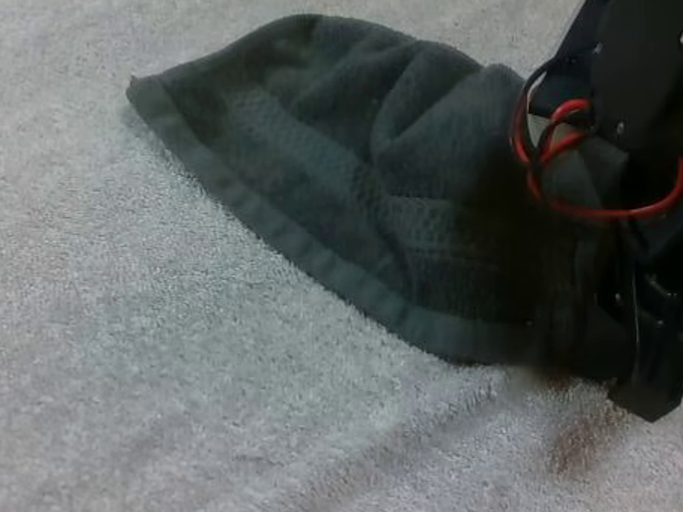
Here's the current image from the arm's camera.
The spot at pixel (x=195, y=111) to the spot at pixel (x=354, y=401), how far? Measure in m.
0.191 meters
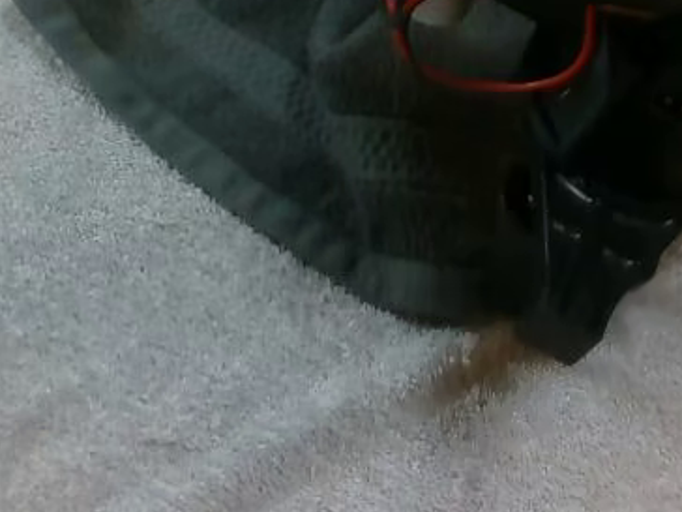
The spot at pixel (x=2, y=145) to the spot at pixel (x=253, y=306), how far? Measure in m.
0.125 meters
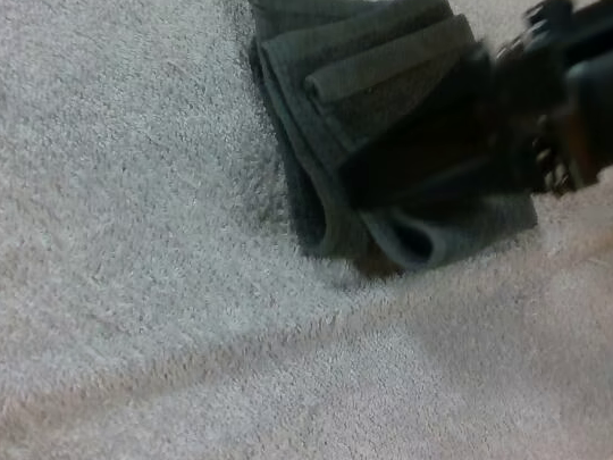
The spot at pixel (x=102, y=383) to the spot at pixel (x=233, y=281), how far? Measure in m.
0.078 meters
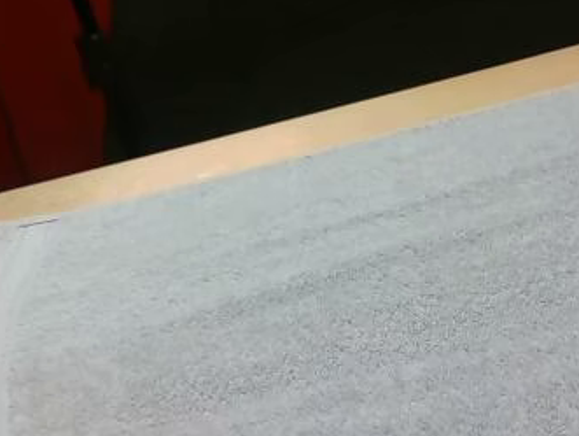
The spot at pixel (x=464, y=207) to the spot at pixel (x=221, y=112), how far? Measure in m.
0.644 meters
